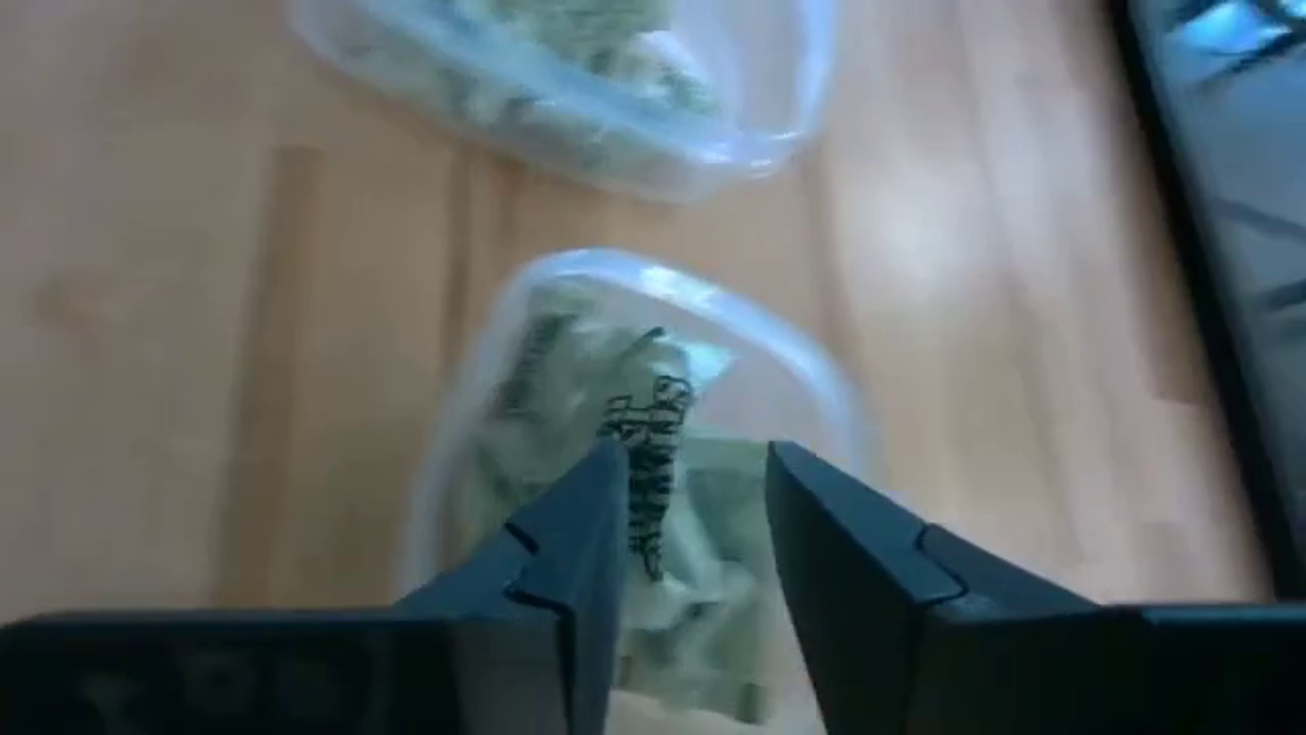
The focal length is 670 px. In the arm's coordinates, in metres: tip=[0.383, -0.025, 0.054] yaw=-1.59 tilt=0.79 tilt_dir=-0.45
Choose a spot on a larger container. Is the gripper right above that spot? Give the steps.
Larger container: pixel (578, 121)
Spot straight below the gripper: (681, 489)
Gap right in the image ≈ -0.018 m
Gap up in the image ≈ 0.087 m
Image right, in the arm's axes = (cos(yaw), sin(yaw)) = (cos(-1.59), sin(-1.59)) = (-0.019, -1.000)
Image up, in the arm's axes = (-sin(yaw), cos(yaw)) = (1.000, -0.019)
Move = gap right × image right + gap up × image up = -0.018 × (-0.019, -1.000) + 0.087 × (1.000, -0.019) = (0.087, 0.016) m
Target = tip + move = (0.383, -0.025) + (0.087, 0.016) = (0.470, -0.009) m
Distance to move = √(0.087² + 0.016²) = 0.088 m
Lined up (within 0.02 m)? 0.088 ≥ 0.02, so no
